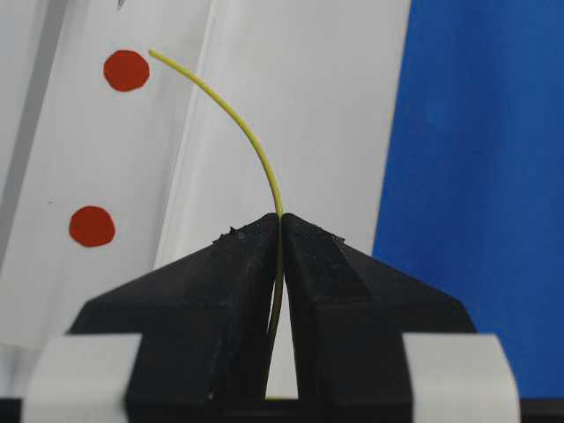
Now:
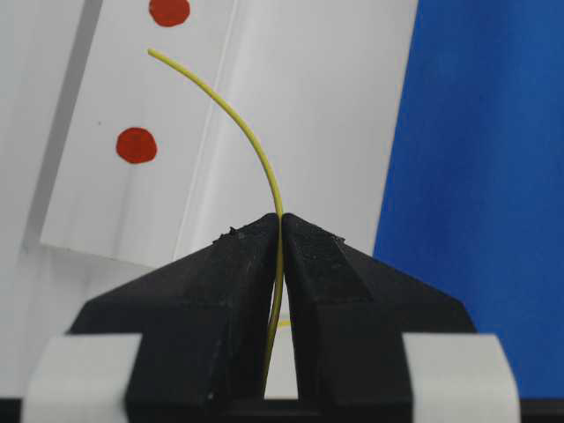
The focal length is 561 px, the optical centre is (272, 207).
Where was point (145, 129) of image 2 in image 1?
[101, 208]
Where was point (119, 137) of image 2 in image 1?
[72, 217]
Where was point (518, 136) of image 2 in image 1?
[517, 195]
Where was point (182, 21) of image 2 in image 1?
[141, 85]
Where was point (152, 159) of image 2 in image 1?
[109, 240]
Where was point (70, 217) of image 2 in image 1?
[19, 309]
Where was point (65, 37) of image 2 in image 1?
[14, 100]
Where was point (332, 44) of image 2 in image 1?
[311, 100]
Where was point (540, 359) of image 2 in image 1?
out of view
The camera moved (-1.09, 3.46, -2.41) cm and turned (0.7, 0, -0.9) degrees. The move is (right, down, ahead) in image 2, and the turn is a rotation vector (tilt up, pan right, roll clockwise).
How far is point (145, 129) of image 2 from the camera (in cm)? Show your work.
Same point in image 1: (101, 208)
Lens distortion: small
Without the rotation = (101, 208) rotated by (-0.7, 0, 0.9) degrees = (101, 212)
Disparity in y = 212 − 129 = 83 px
Pixels from centre = 212 − 207 = 5 px
Depth = (focal length × move down − pixels from centre × move ahead) / disparity = (561 × 3.46 − 5 × (-2.41)) / 83 = (1941.06 − (-12.05)) / 83 = 1953.11 / 83 = 23.5 cm
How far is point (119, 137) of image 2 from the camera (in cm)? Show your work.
Same point in image 1: (72, 217)
Lens distortion: small
Without the rotation = (72, 217) rotated by (-0.7, 0, 0.9) degrees = (72, 221)
Disparity in y = 221 − 137 = 84 px
Pixels from centre = 221 − 207 = 14 px
Depth = (focal length × move down − pixels from centre × move ahead) / disparity = (561 × 3.46 − 14 × (-2.41)) / 84 = (1941.06 − (-33.74)) / 84 = 1974.8 / 84 = 23.5 cm
